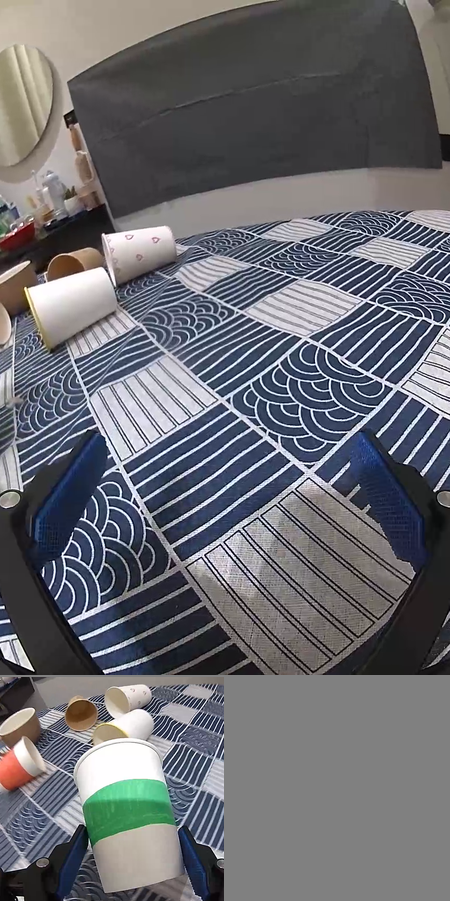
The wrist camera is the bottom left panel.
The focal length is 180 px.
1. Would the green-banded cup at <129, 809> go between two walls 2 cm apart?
No
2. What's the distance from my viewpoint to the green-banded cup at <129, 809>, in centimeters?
Approx. 9.7 cm
